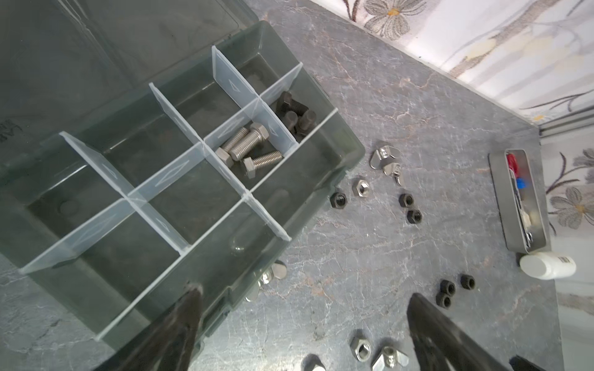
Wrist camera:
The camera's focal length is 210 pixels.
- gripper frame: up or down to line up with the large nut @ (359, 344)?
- In the gripper frame, the vertical direction toward the large nut @ (359, 344) is down.
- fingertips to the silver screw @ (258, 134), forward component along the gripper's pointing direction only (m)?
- 0.183 m more.
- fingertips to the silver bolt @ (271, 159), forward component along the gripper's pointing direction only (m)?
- 0.180 m more.
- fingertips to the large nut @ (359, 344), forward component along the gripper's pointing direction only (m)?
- 0.091 m more.
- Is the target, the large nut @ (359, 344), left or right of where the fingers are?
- From what I can see, right.
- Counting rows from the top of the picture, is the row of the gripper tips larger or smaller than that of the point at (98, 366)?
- The row number is smaller for the gripper tips.
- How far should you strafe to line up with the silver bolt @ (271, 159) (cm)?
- Roughly 3.7 cm to the left for the silver bolt @ (271, 159).
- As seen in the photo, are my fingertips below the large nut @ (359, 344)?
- No.
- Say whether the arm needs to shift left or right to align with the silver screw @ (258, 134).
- Left for the silver screw @ (258, 134).
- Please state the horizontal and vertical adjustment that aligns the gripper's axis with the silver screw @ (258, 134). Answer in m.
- The alignment correction needed for the silver screw @ (258, 134) in gripper coordinates is 0.050 m to the left and 0.026 m up.
